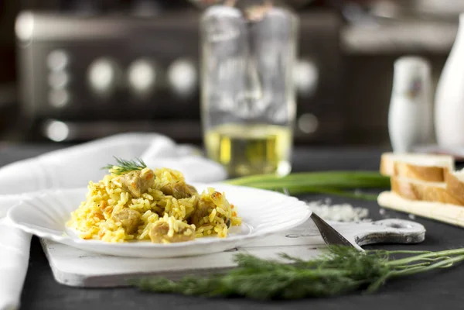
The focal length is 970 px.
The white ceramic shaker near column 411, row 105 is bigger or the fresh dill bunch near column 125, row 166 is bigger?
Size-wise, of the white ceramic shaker near column 411, row 105 and the fresh dill bunch near column 125, row 166, the bigger one is the white ceramic shaker.
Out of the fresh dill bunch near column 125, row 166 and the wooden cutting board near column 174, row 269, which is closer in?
Looking at the fresh dill bunch near column 125, row 166 and the wooden cutting board near column 174, row 269, the camera sits closer to the wooden cutting board.
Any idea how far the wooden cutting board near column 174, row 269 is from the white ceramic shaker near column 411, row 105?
The 3D distance between the wooden cutting board near column 174, row 269 and the white ceramic shaker near column 411, row 105 comes to 55.3 centimetres.
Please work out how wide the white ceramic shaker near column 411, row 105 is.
The estimated width of the white ceramic shaker near column 411, row 105 is 5.0 centimetres.
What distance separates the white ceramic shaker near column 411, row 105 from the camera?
From the lens, the white ceramic shaker near column 411, row 105 is about 114.0 centimetres away.
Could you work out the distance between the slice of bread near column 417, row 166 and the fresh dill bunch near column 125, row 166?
Going straight from the slice of bread near column 417, row 166 to the fresh dill bunch near column 125, row 166 covers 27.8 centimetres.
